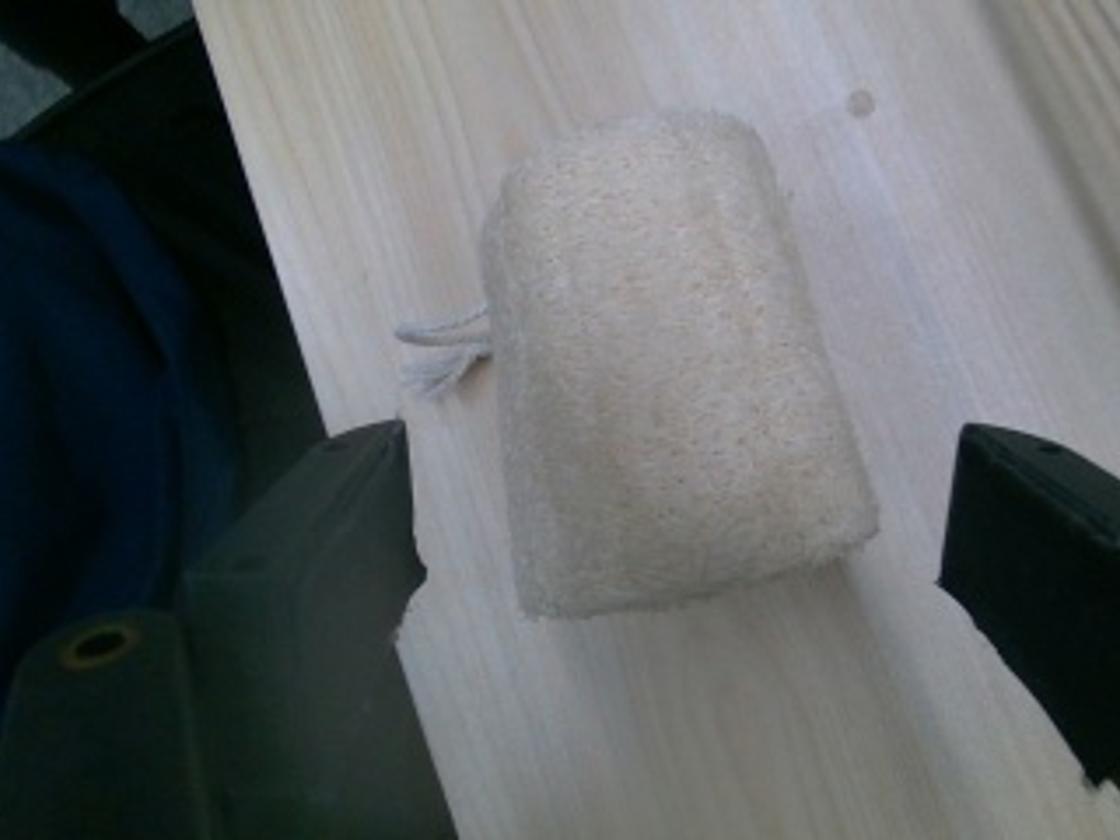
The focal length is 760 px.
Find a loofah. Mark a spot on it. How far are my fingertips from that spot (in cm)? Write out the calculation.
Where the fingertips would meet: pixel (671, 463), depth ~ 11.2 cm
Loofah: pixel (687, 484), depth ~ 11.5 cm
Forward = object depth - fingertip depth = 11.5 - 11.2 = 0.3 cm
Right of the fingertips ~ 0.3 cm
Down from the fingertips ~ 0.3 cm
Distance = sqrt(forward**2 + right**2 + down**2) = sqrt(0.3**2 + 0.3**2 + 0.3**2) = 0.5 cm
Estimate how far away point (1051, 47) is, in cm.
16.5
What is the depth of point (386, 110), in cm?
19.9
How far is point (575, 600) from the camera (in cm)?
12.0
